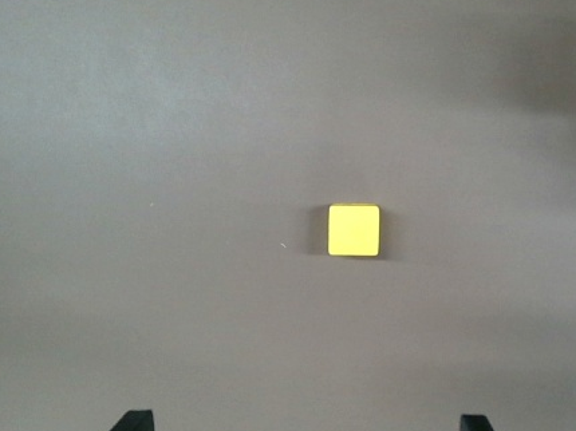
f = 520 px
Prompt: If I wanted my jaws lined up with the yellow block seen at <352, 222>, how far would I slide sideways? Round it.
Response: My estimate is 2 cm right.

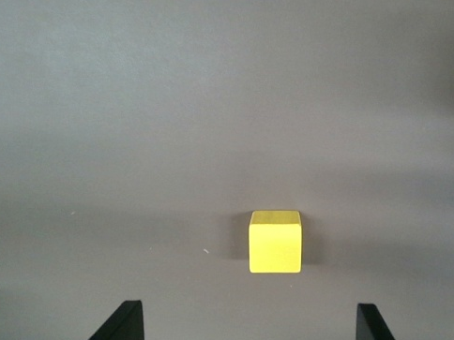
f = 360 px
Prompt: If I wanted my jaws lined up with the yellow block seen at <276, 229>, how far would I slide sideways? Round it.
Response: My estimate is 1 cm right.

